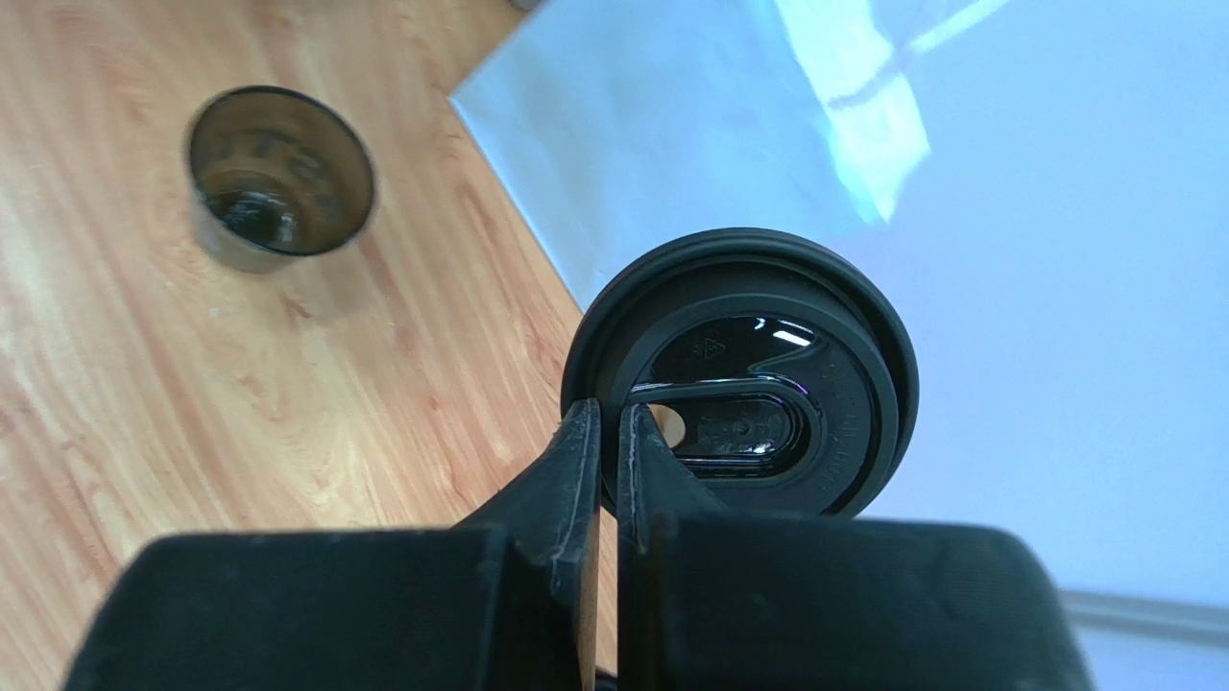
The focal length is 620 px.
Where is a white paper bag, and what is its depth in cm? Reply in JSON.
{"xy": [672, 118], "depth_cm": 37.5}
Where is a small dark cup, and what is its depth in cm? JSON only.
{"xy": [279, 161], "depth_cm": 36.7}
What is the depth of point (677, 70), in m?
0.356
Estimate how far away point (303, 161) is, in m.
0.364
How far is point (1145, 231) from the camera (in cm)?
49.0
